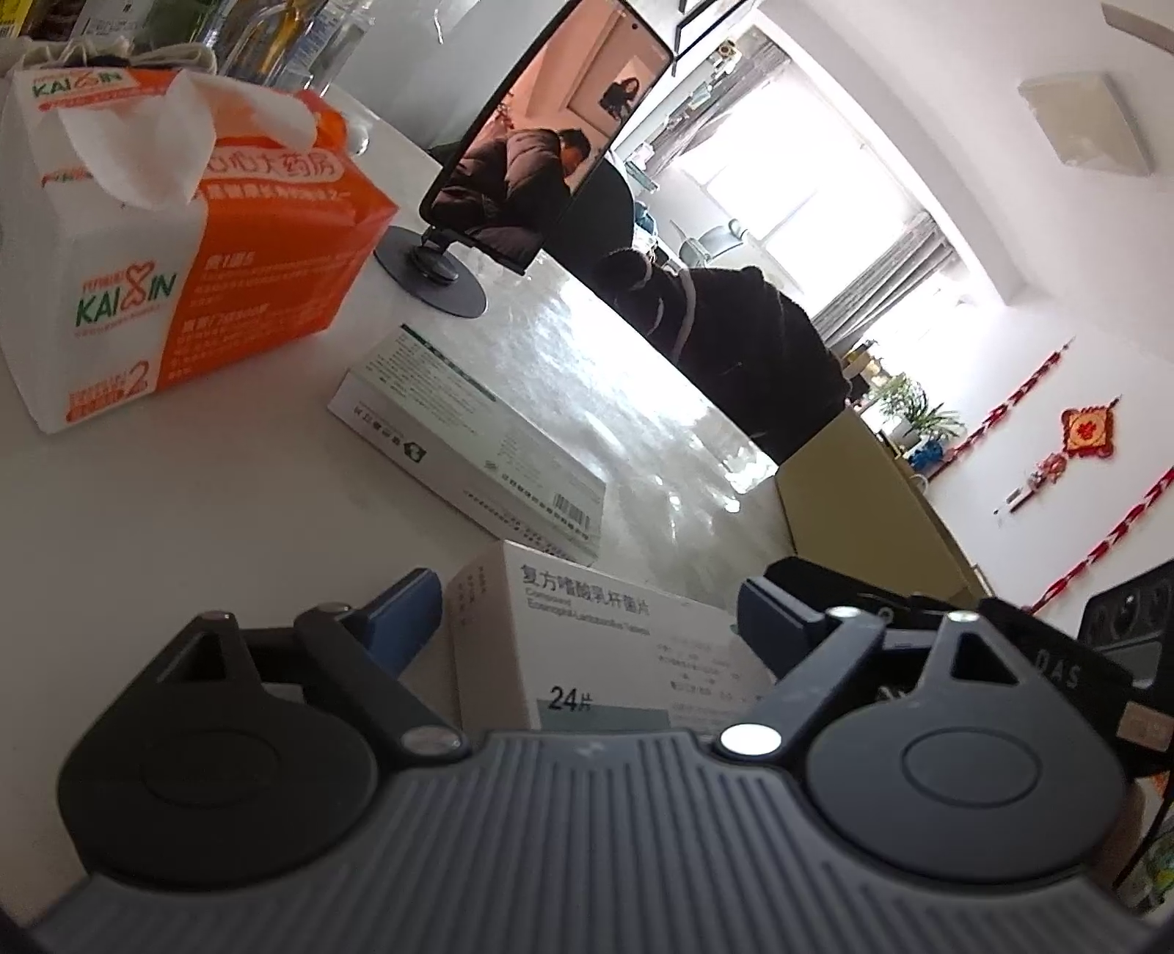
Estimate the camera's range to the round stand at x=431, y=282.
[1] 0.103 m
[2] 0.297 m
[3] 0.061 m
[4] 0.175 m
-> [2]
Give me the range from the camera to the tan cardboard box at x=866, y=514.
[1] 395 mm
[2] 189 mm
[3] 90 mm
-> [1]
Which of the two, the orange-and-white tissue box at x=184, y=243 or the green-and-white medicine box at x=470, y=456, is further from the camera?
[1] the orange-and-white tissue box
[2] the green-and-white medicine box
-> [2]
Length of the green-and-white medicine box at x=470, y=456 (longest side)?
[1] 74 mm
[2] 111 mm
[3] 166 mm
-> [2]
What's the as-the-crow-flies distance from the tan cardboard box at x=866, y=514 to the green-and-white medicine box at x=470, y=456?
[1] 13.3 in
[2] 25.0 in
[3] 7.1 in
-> [1]
